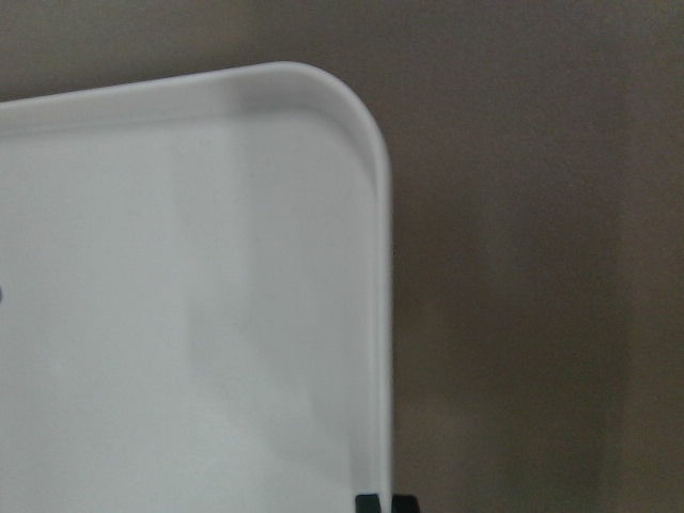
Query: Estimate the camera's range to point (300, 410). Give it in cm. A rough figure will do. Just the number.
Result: 19
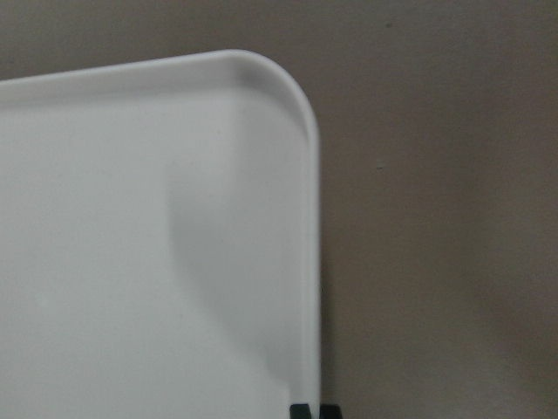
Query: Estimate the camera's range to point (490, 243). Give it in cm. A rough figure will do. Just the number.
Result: 27
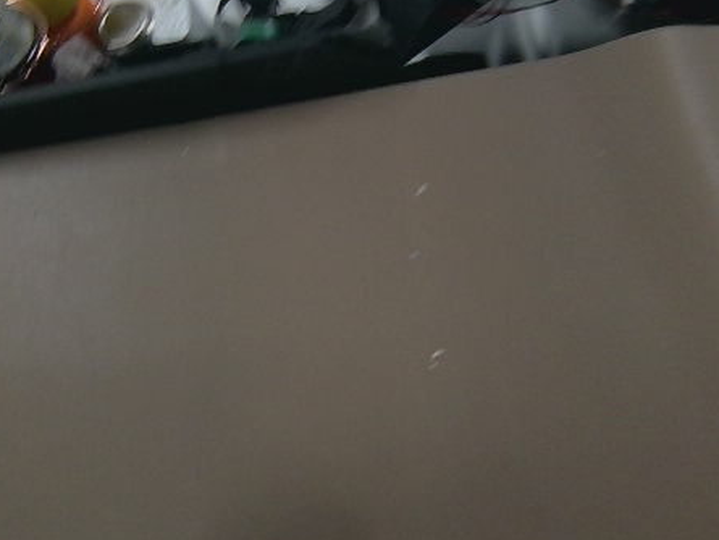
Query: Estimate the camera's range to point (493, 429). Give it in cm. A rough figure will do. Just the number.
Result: 42
